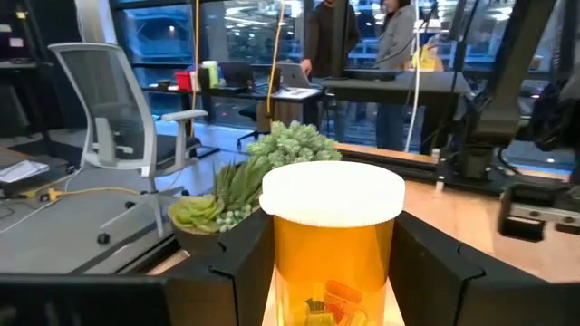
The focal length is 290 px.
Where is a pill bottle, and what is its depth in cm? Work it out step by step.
Location: (333, 237)
Edge pixels: (275, 243), (391, 243)
Span in the image = 391 - 275 = 116 px
Actual span ~ 3.4 cm
Depth = focal length * actual span / span in the image = 290 * 3.4 / 116 = 8.5 cm
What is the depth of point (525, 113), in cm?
48.1
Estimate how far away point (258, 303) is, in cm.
8.1
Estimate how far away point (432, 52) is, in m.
1.200
